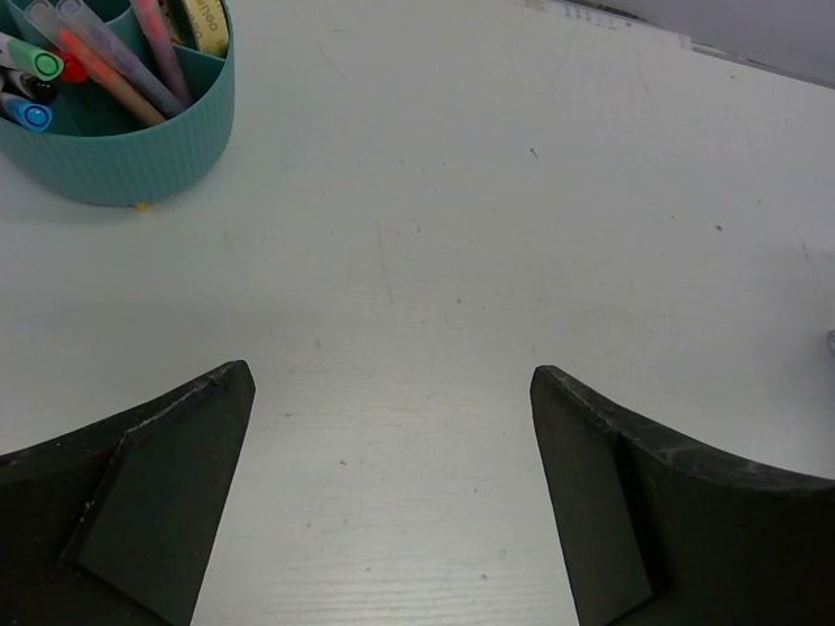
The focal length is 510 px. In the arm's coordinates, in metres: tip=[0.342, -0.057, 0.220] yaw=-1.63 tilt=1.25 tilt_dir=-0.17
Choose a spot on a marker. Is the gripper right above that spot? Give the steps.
Marker: pixel (35, 61)
Going straight down, the gripper lands at: (303, 444)
Gap right in the picture ≈ -0.141 m
Gap up in the picture ≈ 0.140 m
Picture right, in the arm's axes = (cos(yaw), sin(yaw)) = (cos(-1.63), sin(-1.63)) = (-0.059, -0.998)
Picture up, in the arm's axes = (-sin(yaw), cos(yaw)) = (0.998, -0.059)
Move = gap right × picture right + gap up × picture up = -0.141 × (-0.059, -0.998) + 0.140 × (0.998, -0.059) = (0.148, 0.132) m
Target = tip + move = (0.342, -0.057) + (0.148, 0.132) = (0.490, 0.075) m
Length of the move = √(0.148² + 0.132²) = 0.198 m
Lined up (within 0.02 m)? 0.198 ≥ 0.02, so no
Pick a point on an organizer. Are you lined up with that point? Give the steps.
Organizer: pixel (97, 157)
Going straight down, the gripper lands at: (303, 444)
Gap right in the picture ≈ -0.127 m
Gap up in the picture ≈ 0.132 m
Picture right, in the arm's axes = (cos(yaw), sin(yaw)) = (cos(-1.63), sin(-1.63)) = (-0.059, -0.998)
Picture up, in the arm's axes = (-sin(yaw), cos(yaw)) = (0.998, -0.059)
Move = gap right × picture right + gap up × picture up = -0.127 × (-0.059, -0.998) + 0.132 × (0.998, -0.059) = (0.139, 0.119) m
Target = tip + move = (0.342, -0.057) + (0.139, 0.119) = (0.481, 0.062) m
Length of the move = √(0.139² + 0.119²) = 0.183 m
Lined up (within 0.02 m)? 0.183 ≥ 0.02, so no
